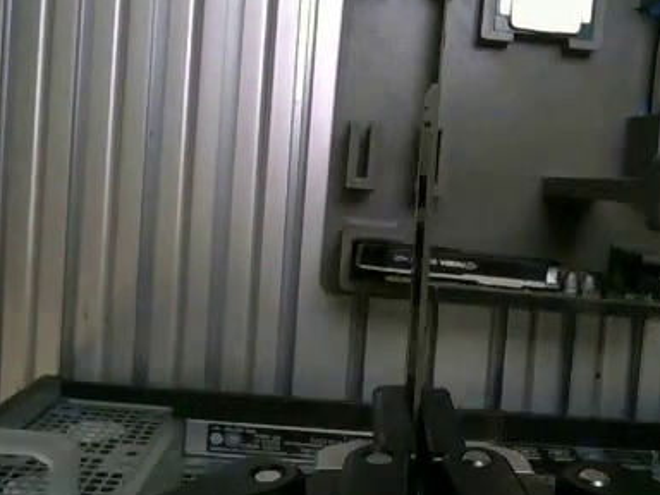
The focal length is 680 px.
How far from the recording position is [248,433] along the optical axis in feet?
1.204

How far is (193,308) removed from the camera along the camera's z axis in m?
0.377

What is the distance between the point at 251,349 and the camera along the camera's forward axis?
38.0 cm

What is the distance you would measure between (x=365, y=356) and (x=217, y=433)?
0.293 ft

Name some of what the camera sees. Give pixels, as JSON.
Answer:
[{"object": "ram", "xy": [423, 220]}]

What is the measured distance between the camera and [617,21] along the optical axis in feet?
1.168

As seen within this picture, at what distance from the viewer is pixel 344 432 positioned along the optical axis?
1.204 ft

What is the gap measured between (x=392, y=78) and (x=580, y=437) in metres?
0.220

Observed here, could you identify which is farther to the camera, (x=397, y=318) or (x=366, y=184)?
(x=397, y=318)

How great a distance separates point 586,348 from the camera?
38.4cm

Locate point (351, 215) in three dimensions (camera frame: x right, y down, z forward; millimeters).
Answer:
(12, -17, 364)

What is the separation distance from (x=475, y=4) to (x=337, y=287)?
0.171m

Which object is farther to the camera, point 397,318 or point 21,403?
point 397,318

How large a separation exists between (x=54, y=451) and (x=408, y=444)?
0.564 ft

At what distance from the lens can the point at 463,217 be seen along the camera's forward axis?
14.35 inches

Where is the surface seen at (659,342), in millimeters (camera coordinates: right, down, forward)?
(189, 55, 384)

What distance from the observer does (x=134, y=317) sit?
37.6 centimetres
